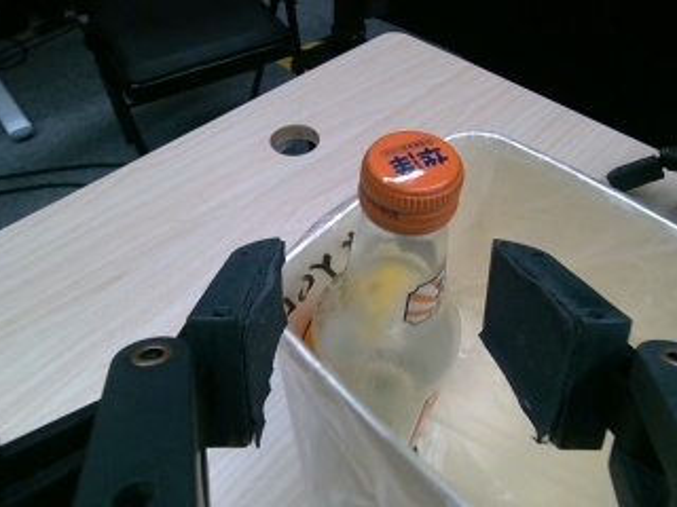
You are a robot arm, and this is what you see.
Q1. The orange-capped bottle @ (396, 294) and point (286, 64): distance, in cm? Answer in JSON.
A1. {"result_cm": 169.9}

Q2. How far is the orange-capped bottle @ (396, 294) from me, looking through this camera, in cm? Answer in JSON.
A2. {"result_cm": 14.5}

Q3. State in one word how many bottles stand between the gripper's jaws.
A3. One

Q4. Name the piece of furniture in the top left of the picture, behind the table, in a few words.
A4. A black chair

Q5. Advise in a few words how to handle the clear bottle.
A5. Grip firmly but gently, keeping upright

